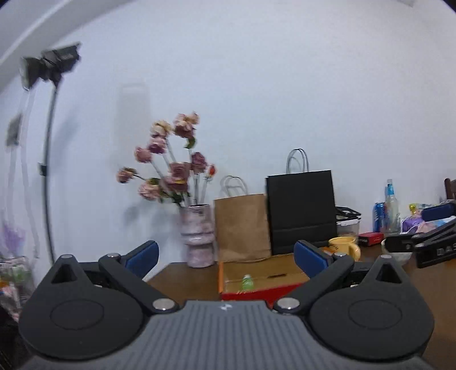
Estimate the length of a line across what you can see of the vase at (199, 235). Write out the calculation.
True size ≈ 11.9 cm
Opposite edges: (182, 238), (213, 234)
Apparent size = √((213 - 182)² + (238 - 234)²) = 31 px
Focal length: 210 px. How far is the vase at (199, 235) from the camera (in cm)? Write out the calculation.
Depth = focal length · true size / apparent size = 210 · 11.9 / 31 = 80.6 cm
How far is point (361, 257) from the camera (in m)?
0.62
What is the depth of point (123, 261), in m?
0.10
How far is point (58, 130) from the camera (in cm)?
102.1
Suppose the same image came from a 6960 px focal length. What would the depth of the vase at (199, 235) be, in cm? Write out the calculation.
Depth = focal length · true size / apparent size = 6960 · 11.9 / 31 = 2671.7 cm
